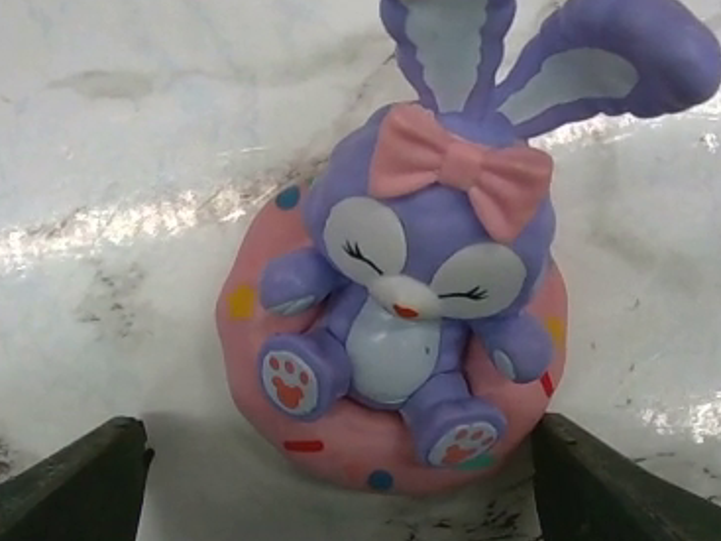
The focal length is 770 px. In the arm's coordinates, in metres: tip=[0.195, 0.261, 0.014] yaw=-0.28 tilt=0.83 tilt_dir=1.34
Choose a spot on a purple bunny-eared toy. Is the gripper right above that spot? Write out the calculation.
Purple bunny-eared toy: at (427, 213)
Going straight down, the gripper lands at: (337, 438)
Offset right in the picture ≈ 0.016 m
Offset up in the picture ≈ 0.037 m
Picture right, in the arm's axes = (cos(yaw), sin(yaw)) = (cos(-0.28), sin(-0.28)) = (0.961, -0.276)
Picture up, in the arm's axes = (-sin(yaw), cos(yaw)) = (0.276, 0.961)
Move = offset right · picture right + offset up · picture up = 0.016 · (0.961, -0.276) + 0.037 · (0.276, 0.961) = (0.026, 0.031) m
Target = tip + move = (0.195, 0.261) + (0.026, 0.031) = (0.221, 0.292) m
Distance to move = √(0.026² + 0.031²) = 0.040 m
Lined up (within 0.02 m)? 0.040 ≥ 0.02, so no
